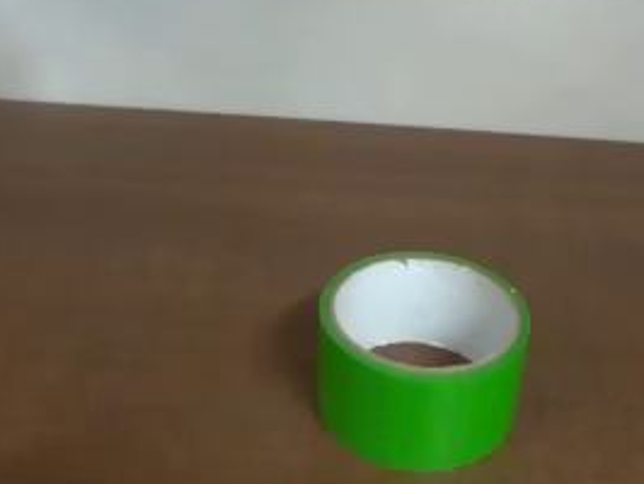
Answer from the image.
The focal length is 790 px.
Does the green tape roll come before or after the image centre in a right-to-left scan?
before
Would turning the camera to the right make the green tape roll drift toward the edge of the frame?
no
